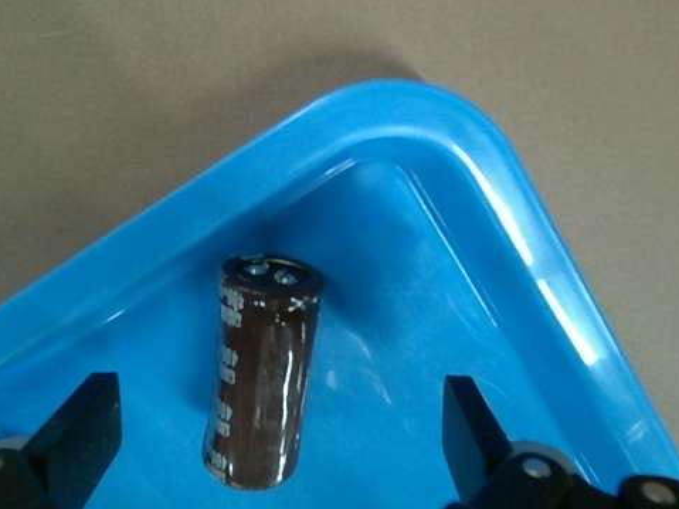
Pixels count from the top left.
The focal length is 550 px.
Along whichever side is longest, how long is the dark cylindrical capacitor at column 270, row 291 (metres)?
It measures roughly 0.065 m.

